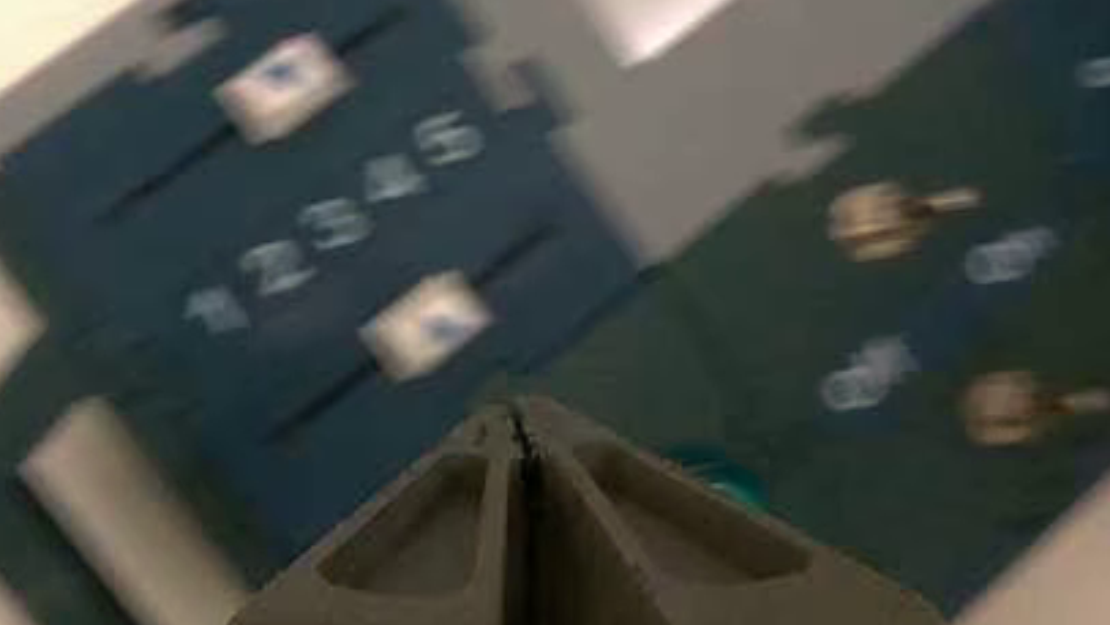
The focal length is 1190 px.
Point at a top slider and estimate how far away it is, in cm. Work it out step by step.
Pixel: (282, 83)
Endpoints: (234, 123), (335, 52)
Apparent size = √((335 - 234)² + (123 - 52)²) = 123 px
Actual size ≈ 2.5 cm
Distance = focal length · actual size / apparent size = 1190 · 2.5 / 123 = 24.2 cm
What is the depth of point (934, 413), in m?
0.267
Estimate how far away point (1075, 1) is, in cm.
27.8
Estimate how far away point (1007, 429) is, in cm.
27.0
